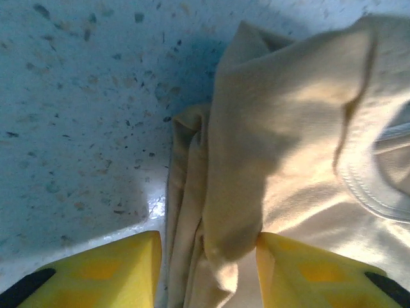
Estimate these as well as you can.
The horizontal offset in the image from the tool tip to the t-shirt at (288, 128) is 0.02 meters to the right.
